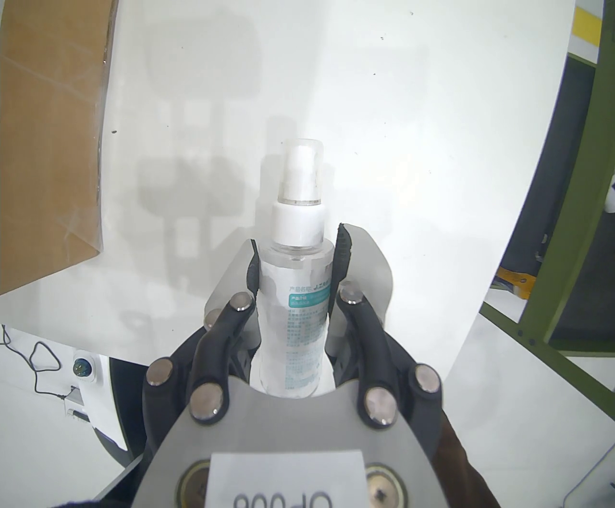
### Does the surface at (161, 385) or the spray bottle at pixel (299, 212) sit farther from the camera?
The spray bottle at pixel (299, 212)

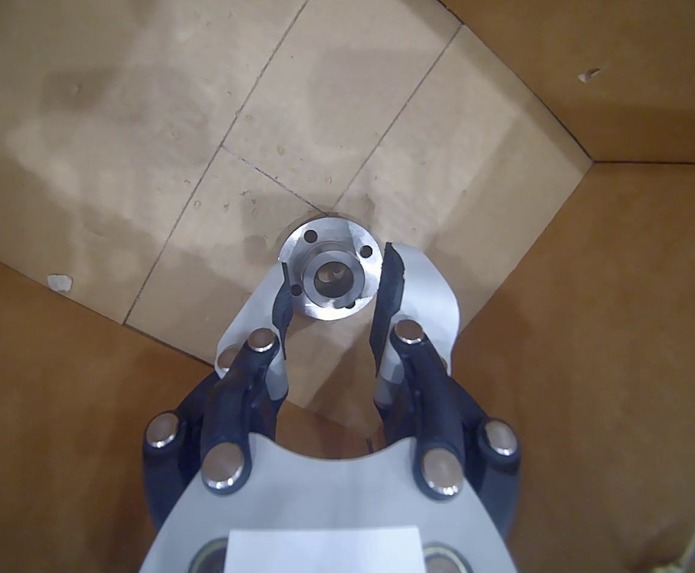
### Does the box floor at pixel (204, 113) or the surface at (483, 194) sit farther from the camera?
The surface at (483, 194)

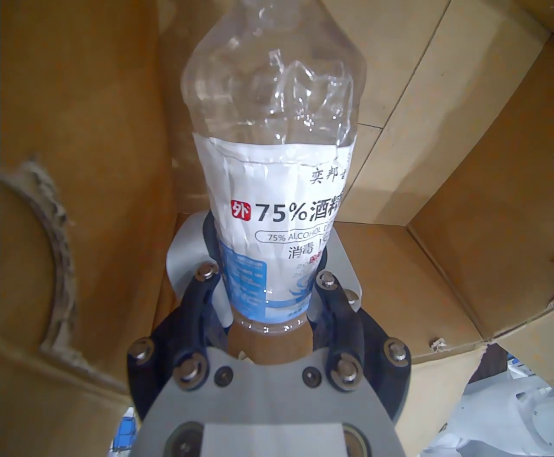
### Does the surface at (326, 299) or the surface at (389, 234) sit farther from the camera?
The surface at (389, 234)

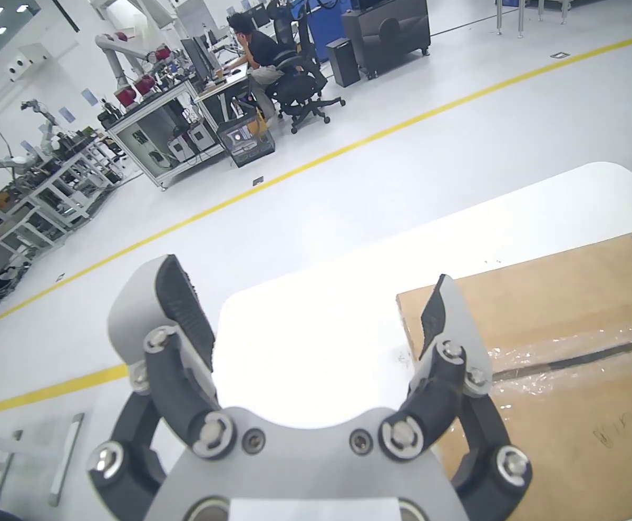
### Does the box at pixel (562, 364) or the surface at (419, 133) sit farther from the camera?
The surface at (419, 133)

